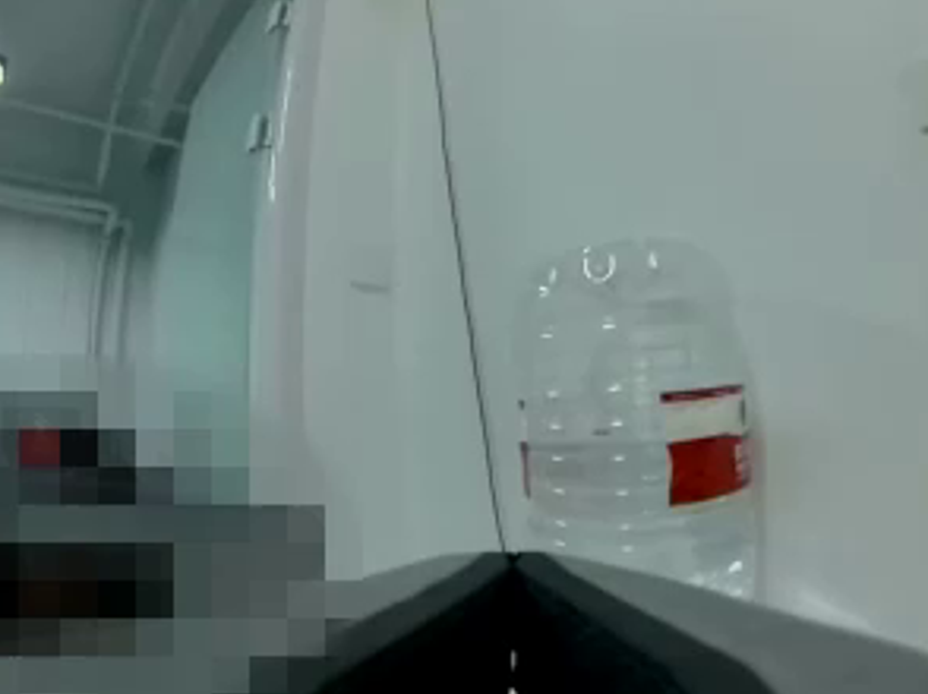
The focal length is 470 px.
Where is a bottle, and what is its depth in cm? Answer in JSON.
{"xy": [636, 462], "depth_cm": 41.2}
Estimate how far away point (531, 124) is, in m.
0.83
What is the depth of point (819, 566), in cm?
48.6
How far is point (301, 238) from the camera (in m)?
0.91
